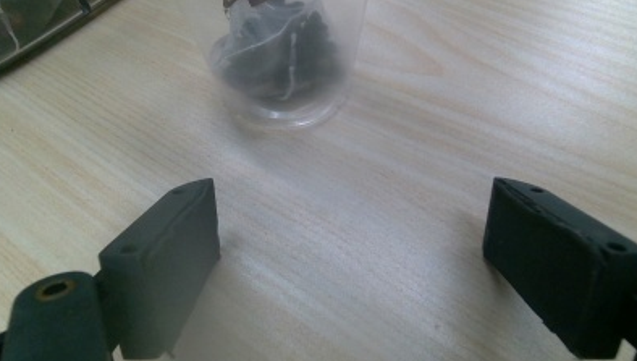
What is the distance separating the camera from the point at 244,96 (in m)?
0.117

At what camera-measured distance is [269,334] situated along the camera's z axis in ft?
0.312

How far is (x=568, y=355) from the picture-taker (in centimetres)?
9.2

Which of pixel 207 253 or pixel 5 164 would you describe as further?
pixel 5 164

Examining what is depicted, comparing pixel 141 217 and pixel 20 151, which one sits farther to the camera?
pixel 20 151

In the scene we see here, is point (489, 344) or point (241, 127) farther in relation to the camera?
point (241, 127)

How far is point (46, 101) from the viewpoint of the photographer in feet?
0.440

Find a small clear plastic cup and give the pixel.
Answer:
(282, 49)

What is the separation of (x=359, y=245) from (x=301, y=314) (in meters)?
0.026

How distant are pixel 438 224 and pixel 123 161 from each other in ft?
0.353

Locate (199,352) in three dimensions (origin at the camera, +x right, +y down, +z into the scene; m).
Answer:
(-0.031, 0.045, 0.093)

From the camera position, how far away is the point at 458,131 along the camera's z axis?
12.6 centimetres

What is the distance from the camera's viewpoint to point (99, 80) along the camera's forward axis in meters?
0.139

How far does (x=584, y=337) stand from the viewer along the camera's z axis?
63 mm

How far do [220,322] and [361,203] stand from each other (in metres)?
0.054

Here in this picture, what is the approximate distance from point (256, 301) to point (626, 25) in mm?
190

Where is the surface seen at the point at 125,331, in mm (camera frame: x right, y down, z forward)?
(-34, 27, 62)

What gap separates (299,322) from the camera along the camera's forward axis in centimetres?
9.6
